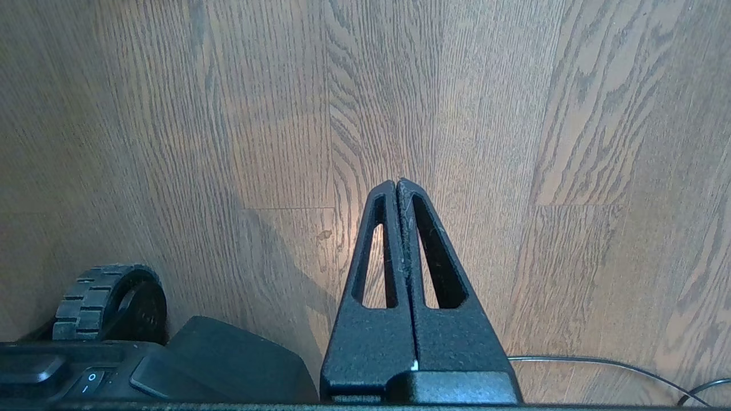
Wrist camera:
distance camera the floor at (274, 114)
Around 42.7 cm.
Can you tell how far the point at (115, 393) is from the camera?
Approximately 30.7 cm.
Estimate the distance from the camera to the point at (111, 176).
The depth is 46.2 cm.
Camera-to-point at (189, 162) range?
I'd say 45.3 cm.
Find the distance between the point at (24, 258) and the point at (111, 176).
Just about 19.8 cm.
